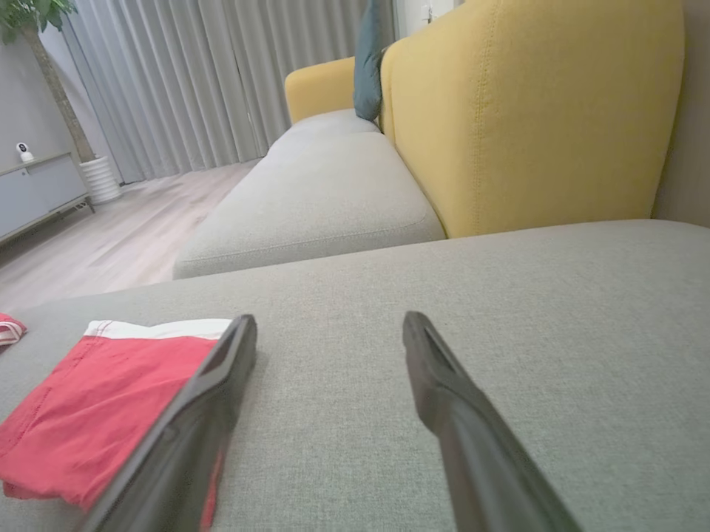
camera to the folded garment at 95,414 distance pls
Measured from the camera, the folded garment at 95,414 is 23.5 centimetres away.
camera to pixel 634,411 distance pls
Measured from the camera, pixel 634,411 is 23.8 centimetres away.
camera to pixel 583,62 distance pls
Measured from the camera, pixel 583,62 is 52.1 centimetres away.
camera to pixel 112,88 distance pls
Measured from the camera, pixel 112,88 is 350.9 centimetres away.
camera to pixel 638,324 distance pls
Measured from the camera, pixel 638,324 is 30.8 centimetres away.
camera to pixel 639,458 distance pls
Measured from the camera, pixel 639,458 is 21.2 centimetres away.
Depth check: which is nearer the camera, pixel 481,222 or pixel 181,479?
Of pixel 481,222 and pixel 181,479, the one in front from the camera's view is pixel 181,479.
